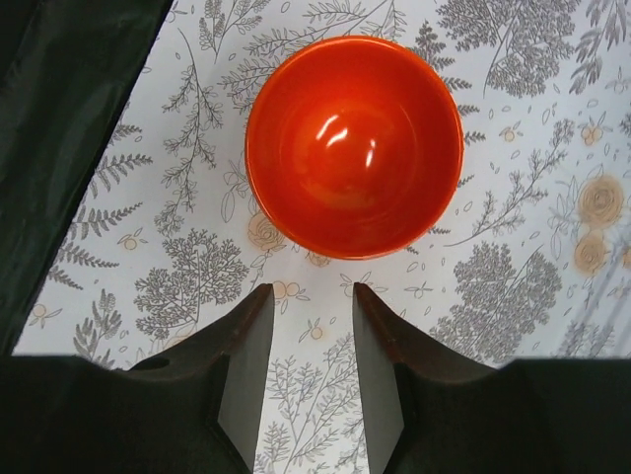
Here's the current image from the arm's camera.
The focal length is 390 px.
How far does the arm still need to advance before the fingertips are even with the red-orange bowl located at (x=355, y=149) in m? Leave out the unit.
0.113
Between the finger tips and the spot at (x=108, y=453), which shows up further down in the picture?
the spot at (x=108, y=453)
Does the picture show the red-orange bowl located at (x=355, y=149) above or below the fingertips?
above
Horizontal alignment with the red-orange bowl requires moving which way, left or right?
right
